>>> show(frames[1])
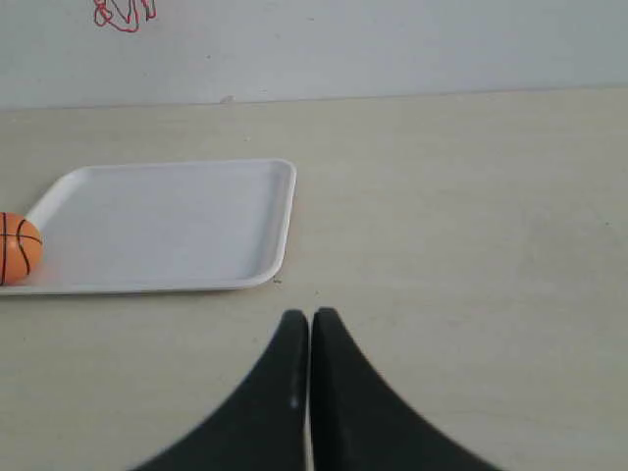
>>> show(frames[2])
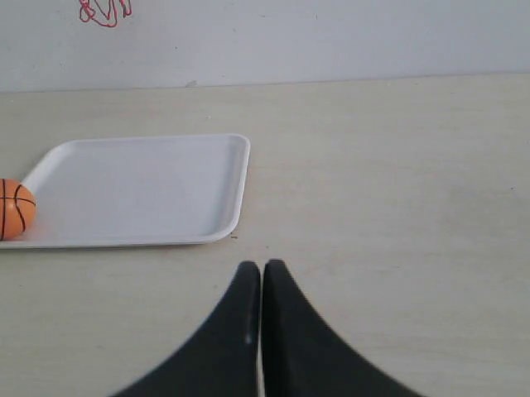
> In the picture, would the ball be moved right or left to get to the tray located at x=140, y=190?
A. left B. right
B
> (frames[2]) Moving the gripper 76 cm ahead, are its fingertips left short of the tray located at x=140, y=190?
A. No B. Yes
A
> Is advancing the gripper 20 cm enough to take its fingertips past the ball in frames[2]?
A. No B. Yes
A
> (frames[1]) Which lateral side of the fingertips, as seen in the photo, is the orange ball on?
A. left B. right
A
